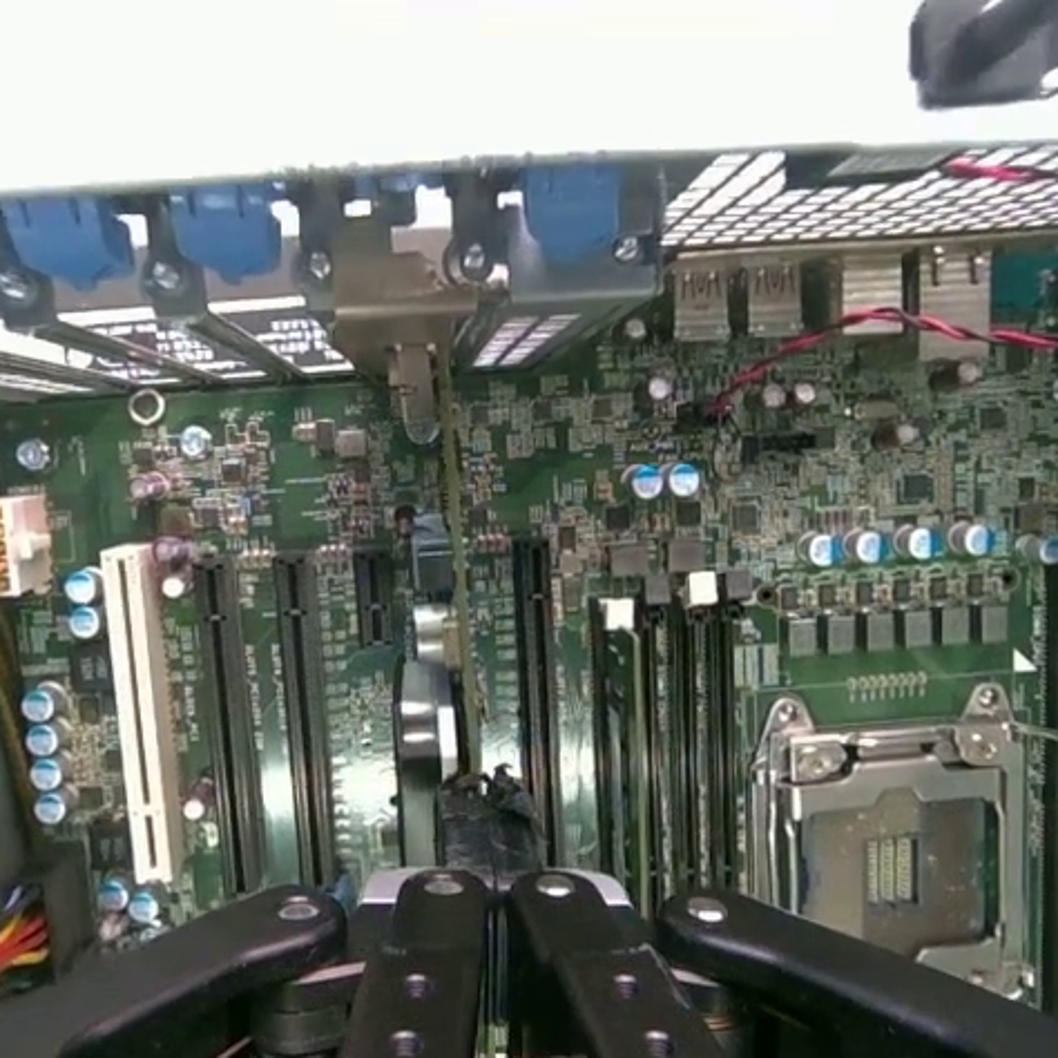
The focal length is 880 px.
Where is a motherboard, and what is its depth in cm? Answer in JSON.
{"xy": [742, 630], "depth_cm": 23.3}
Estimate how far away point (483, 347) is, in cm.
17.4
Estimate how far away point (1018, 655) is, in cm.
23.6
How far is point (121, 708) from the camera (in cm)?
21.9
